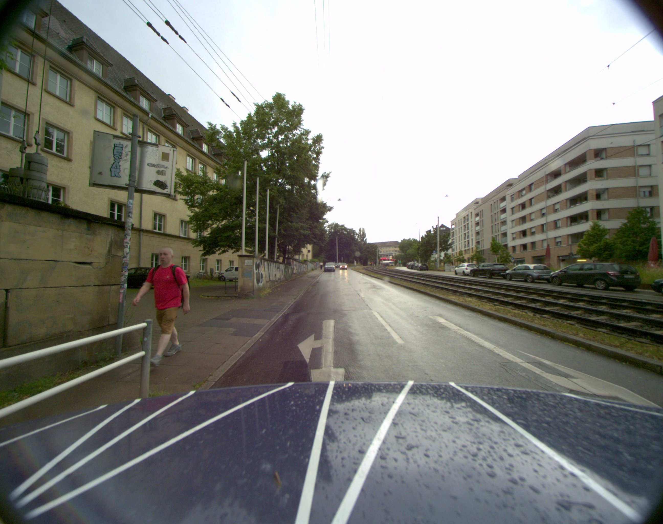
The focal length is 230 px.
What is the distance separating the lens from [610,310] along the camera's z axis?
771 cm

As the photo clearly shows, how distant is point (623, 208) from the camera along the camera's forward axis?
3225 centimetres

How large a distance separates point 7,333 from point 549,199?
58042mm

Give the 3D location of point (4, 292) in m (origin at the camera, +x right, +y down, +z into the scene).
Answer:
(-3.50, 0.29, 2.48)

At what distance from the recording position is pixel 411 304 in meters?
9.02

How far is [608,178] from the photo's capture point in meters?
32.7

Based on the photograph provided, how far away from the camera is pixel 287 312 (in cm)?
817

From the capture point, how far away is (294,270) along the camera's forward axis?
70.3 ft

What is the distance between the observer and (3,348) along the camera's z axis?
248 centimetres

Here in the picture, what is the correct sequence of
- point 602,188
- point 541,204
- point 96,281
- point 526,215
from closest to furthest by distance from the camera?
point 96,281 → point 602,188 → point 541,204 → point 526,215

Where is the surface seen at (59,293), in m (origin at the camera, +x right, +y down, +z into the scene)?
(-3.49, 0.37, 2.97)

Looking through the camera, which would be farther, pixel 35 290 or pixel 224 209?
pixel 224 209

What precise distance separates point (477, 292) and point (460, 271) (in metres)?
19.7

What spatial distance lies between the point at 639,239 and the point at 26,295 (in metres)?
47.6

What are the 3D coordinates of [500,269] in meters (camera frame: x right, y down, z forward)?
(16.35, 0.47, 22.68)

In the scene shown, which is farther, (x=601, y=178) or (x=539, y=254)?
(x=539, y=254)

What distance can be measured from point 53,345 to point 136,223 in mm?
22599

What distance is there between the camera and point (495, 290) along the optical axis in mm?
13114

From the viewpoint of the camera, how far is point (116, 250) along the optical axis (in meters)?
3.72

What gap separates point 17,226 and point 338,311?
6.90 meters

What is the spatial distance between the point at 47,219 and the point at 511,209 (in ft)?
222

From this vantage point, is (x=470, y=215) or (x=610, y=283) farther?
(x=470, y=215)

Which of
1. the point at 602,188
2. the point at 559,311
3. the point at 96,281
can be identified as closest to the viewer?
the point at 96,281
